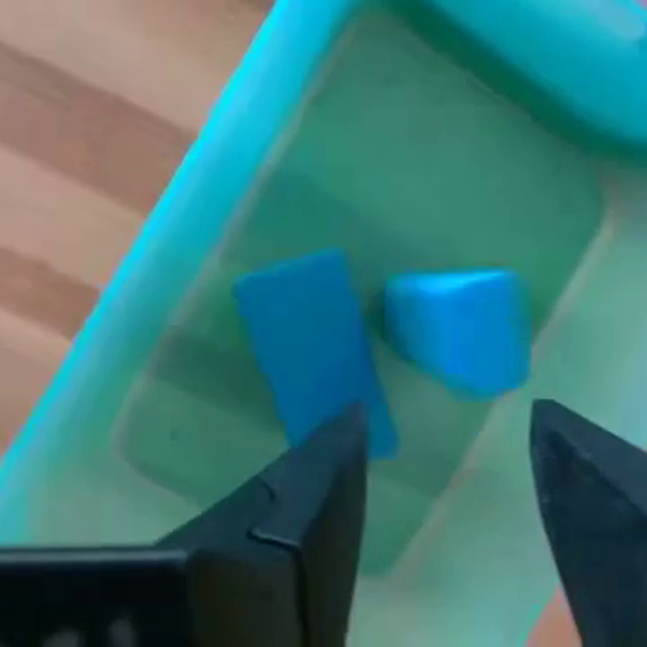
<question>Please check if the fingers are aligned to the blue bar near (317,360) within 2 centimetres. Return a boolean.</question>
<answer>False</answer>
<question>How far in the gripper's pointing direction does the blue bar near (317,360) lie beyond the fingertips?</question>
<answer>Along the tool axis, the blue bar near (317,360) sits beyond the tool tip by 5.4 centimetres.</answer>
